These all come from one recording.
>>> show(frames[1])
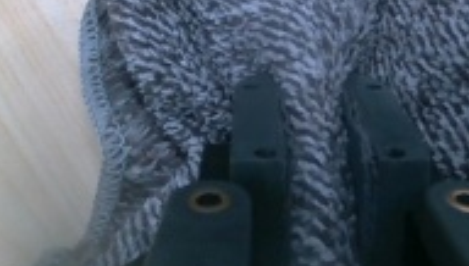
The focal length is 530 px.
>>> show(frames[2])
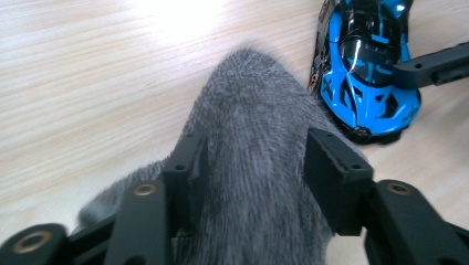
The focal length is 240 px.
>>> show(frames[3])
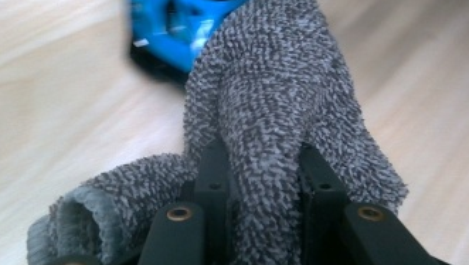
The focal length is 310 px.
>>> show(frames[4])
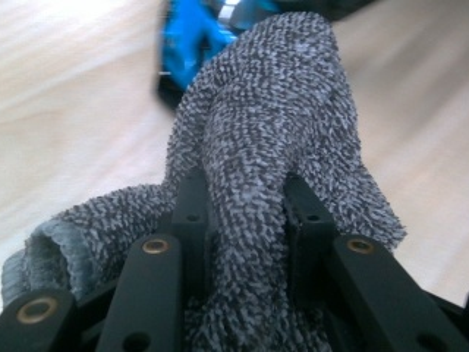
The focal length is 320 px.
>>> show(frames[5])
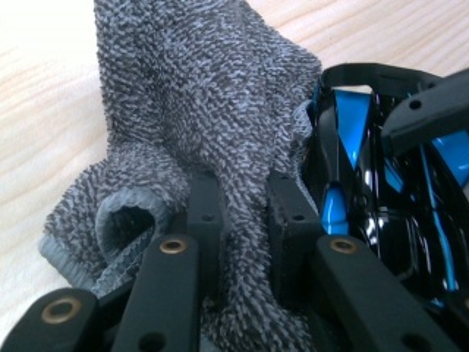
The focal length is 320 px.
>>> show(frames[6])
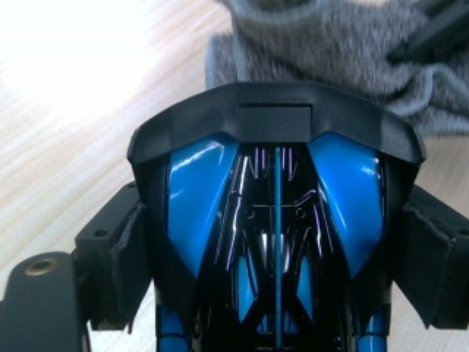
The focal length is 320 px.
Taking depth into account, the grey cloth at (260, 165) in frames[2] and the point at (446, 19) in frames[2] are 281 millimetres apart.
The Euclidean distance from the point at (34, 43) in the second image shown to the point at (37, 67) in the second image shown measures 23 millimetres.
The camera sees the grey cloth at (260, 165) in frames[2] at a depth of 92 millimetres.
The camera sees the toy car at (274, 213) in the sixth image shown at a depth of 75 millimetres.
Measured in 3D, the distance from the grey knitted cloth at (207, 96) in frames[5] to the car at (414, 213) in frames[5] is 76 millimetres.
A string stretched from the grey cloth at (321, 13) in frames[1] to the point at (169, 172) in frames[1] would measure 37 millimetres.
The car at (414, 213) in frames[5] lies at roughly 107 millimetres from the camera.
